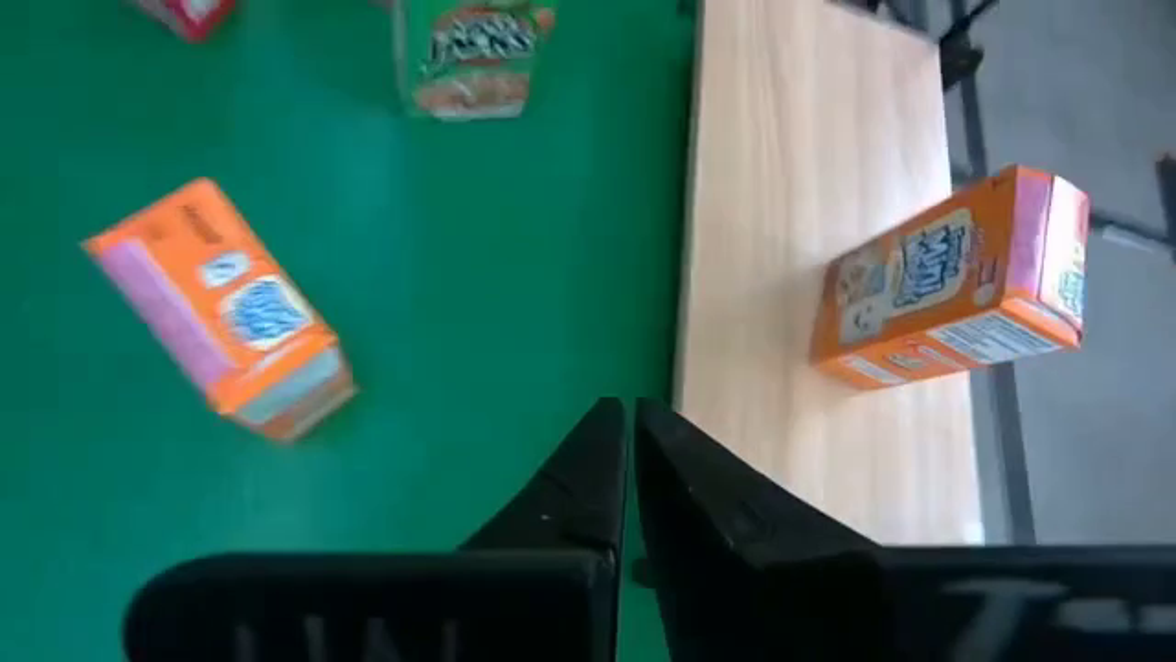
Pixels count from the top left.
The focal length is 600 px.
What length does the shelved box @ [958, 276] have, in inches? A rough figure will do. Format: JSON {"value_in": 5}
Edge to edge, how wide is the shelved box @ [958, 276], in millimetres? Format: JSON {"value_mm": 81}
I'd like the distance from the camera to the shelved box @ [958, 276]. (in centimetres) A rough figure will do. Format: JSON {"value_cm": 26}
